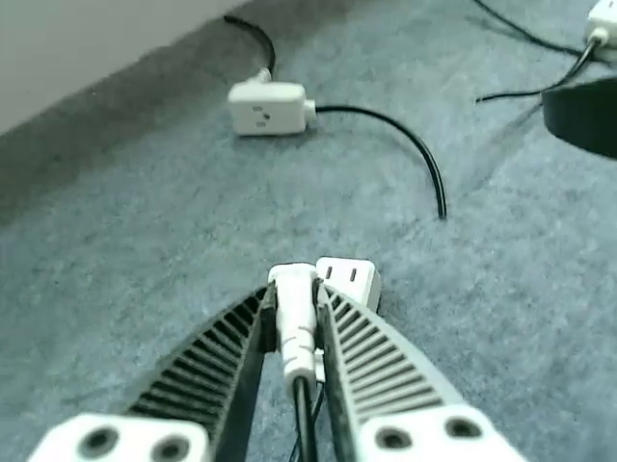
[INFO] closer one (the white two-prong plug at (294,313), the white socket block at (349,277)): The white two-prong plug
[INFO] depth at pixel (485,80): 31.3 centimetres
[INFO] pixel (125,23) distance to camera: 36.9 centimetres
[INFO] nearer item, pixel (137,196) vs pixel (130,69): Pixel (137,196)
[INFO] real distance the white socket block at (349,277) to the white two-prong plug at (294,313): 8.7 centimetres
[INFO] depth at pixel (485,91): 30.5 centimetres
